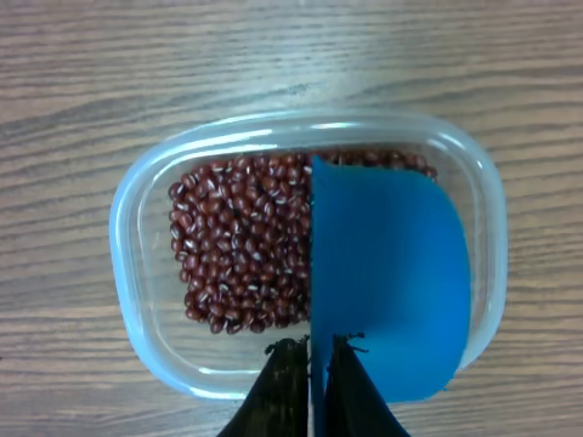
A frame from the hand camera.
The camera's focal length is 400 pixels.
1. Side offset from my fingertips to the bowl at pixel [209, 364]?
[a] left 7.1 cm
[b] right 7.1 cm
a
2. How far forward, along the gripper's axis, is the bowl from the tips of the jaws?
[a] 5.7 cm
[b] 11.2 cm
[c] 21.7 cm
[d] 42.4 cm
b
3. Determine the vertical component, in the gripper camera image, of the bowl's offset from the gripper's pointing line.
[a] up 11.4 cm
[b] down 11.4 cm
b
